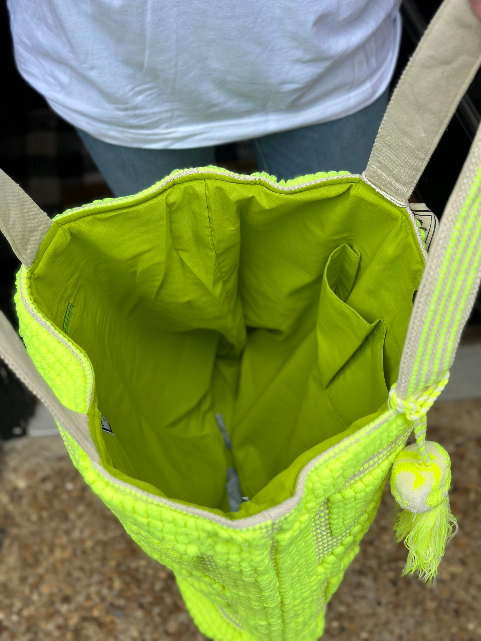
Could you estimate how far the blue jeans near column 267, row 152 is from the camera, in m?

Roughly 0.96 m.

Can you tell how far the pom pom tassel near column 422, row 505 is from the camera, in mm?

Roughly 721 mm.

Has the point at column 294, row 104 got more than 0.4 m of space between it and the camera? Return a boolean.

True

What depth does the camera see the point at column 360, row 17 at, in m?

Roughly 0.84 m.

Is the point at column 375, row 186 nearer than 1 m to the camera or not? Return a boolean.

True

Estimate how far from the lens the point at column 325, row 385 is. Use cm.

Roughly 97 cm.

